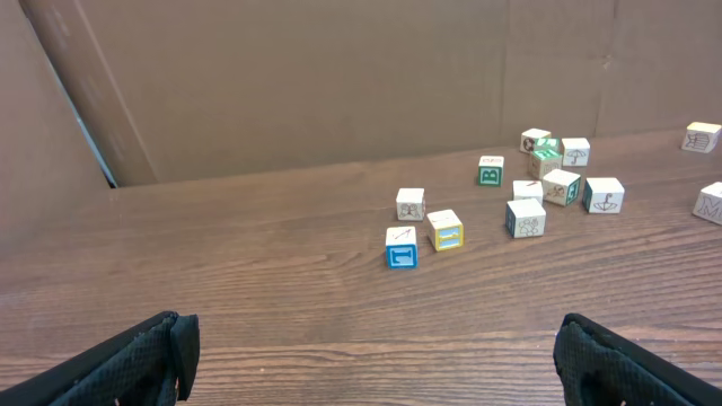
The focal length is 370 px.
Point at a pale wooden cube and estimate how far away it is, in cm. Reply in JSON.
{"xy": [560, 182], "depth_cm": 41.9}
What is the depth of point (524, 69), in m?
0.546
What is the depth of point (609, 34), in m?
0.514
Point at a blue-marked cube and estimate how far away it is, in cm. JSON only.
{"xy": [402, 253], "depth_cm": 36.5}
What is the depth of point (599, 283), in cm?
31.9
